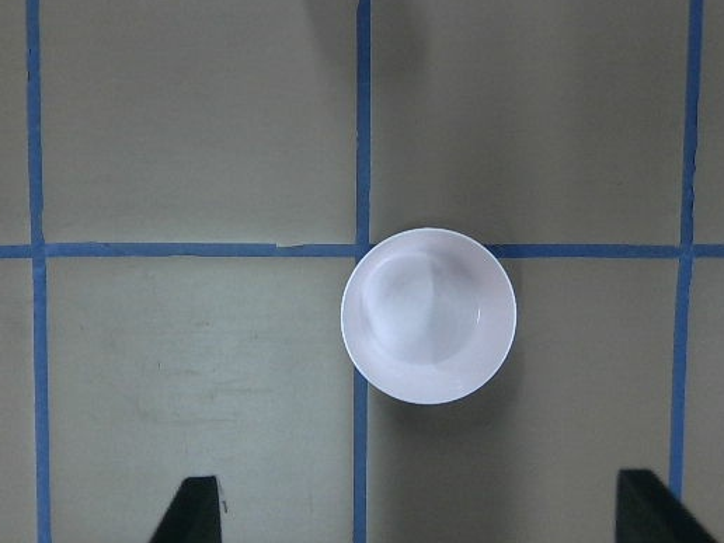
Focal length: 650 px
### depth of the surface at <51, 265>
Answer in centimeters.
48.4 cm

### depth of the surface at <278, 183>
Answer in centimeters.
47.9 cm

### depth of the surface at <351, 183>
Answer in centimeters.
47.9 cm

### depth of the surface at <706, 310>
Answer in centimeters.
48.8 cm

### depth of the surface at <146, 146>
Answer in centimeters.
47.6 cm

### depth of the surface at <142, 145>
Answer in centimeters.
47.6 cm

